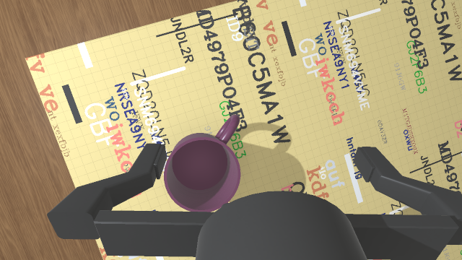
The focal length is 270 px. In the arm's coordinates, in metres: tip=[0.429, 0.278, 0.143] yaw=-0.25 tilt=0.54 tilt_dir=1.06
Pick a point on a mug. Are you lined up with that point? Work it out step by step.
Mug: at (203, 170)
Going straight down, the gripper lands at: (225, 135)
Gap right in the picture ≈ -0.019 m
Gap up in the picture ≈ -0.051 m
Picture right, in the arm's axes = (cos(yaw), sin(yaw)) = (cos(-0.25), sin(-0.25)) = (0.969, -0.247)
Picture up, in the arm's axes = (-sin(yaw), cos(yaw)) = (0.247, 0.969)
Move = gap right × picture right + gap up × picture up = -0.019 × (0.969, -0.247) + (-0.051) × (0.247, 0.969) = (-0.031, -0.045) m
New position = tip + move = (0.429, 0.278) + (-0.031, -0.045) = (0.398, 0.233) m
Distance to move = √((-0.031)² + (-0.045)²) = 0.055 m
Lined up (within 0.02 m)? 0.055 ≥ 0.02, so no
